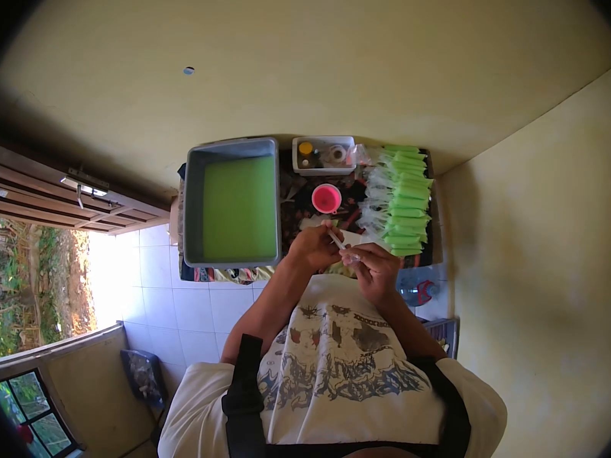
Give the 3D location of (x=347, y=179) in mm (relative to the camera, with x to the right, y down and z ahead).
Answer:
(145, -171, 791)

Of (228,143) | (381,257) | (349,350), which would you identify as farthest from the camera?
(228,143)

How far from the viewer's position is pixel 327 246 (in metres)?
0.512

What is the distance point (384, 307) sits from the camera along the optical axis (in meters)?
0.410

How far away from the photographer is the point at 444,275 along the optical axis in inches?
44.97

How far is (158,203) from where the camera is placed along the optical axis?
44.04 inches

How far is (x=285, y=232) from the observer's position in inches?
30.25

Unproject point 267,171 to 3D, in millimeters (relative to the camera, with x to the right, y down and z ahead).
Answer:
(-135, -202, 803)

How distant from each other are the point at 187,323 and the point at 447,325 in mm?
1717

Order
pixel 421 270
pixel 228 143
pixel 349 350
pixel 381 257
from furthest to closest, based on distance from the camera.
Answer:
pixel 421 270
pixel 228 143
pixel 381 257
pixel 349 350

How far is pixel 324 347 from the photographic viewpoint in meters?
0.290

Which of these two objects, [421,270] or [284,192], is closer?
[284,192]

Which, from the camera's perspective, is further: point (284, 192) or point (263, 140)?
point (284, 192)

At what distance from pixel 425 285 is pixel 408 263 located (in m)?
0.354

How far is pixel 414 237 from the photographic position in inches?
28.77

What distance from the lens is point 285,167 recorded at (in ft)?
2.643

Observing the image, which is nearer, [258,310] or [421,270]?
[258,310]

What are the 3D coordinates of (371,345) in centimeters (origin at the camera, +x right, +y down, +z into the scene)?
(10.2, 18.3, 32.6)

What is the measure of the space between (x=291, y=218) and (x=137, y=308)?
161.2 cm

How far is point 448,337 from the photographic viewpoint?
3.439 feet

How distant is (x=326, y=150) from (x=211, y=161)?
0.407m

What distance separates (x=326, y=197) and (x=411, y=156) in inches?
14.08

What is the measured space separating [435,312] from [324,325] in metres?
1.185
